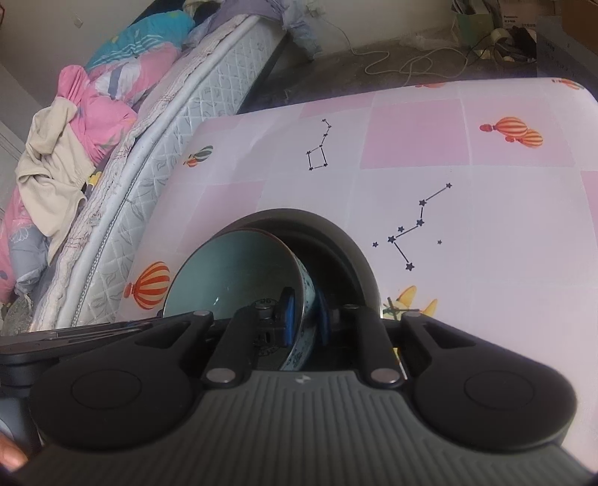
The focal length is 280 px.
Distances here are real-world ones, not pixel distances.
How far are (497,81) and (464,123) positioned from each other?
0.305 feet

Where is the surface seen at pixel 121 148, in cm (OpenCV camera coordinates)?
(-44.5, -20.0, 56.5)

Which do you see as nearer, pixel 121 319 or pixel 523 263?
pixel 523 263

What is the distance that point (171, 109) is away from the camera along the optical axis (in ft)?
2.162

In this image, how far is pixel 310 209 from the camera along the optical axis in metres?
0.249

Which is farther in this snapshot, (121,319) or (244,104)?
(244,104)

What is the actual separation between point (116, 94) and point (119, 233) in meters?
0.558

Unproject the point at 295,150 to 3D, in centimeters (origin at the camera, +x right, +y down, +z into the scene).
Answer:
(-0.8, -8.8, 30.5)

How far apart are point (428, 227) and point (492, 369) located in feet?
0.492

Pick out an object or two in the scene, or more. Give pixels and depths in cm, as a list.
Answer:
- table (486, 224): 16.6 cm

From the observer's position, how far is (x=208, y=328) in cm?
8.5

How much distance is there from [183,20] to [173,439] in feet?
5.074

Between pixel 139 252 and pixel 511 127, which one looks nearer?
pixel 511 127

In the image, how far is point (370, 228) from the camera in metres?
0.211

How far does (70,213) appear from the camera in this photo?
1.842 feet

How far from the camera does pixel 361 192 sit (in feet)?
0.761

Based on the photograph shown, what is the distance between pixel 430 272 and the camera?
172mm

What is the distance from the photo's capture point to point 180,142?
70.9 cm
